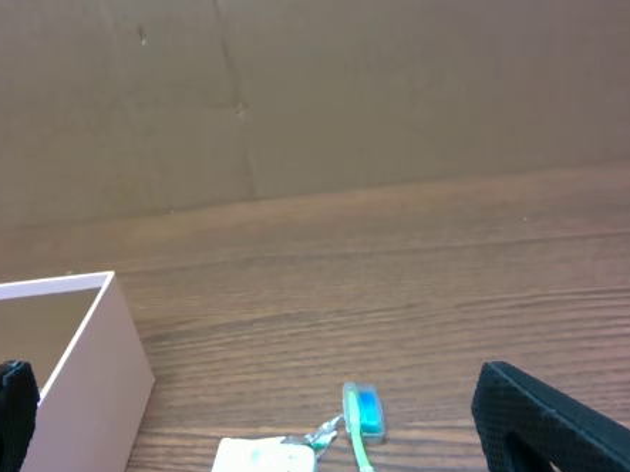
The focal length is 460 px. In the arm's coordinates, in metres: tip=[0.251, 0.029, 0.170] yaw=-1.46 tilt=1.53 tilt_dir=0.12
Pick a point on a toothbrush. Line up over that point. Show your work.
Toothbrush: pixel (364, 414)
Spot straight below the gripper: below the picture
Gap right in the picture: about 0.041 m
Gap up in the picture: about 0.133 m
Picture right, in the arm's axes = (cos(yaw), sin(yaw)) = (cos(-1.46), sin(-1.46)) = (0.111, -0.994)
Picture up, in the arm's axes = (-sin(yaw), cos(yaw)) = (0.994, 0.111)
Move = gap right * picture right + gap up * picture up = 0.041 * (0.111, -0.994) + 0.133 * (0.994, 0.111) = (0.137, -0.026) m
Goal = tip + move = (0.251, 0.029) + (0.137, -0.026) = (0.388, 0.003) m
Length of the move = sqrt(0.137^2 + (-0.026)^2) = 0.139 m
Lined up already (within 0.02 m)? 0.139 >= 0.02, so no
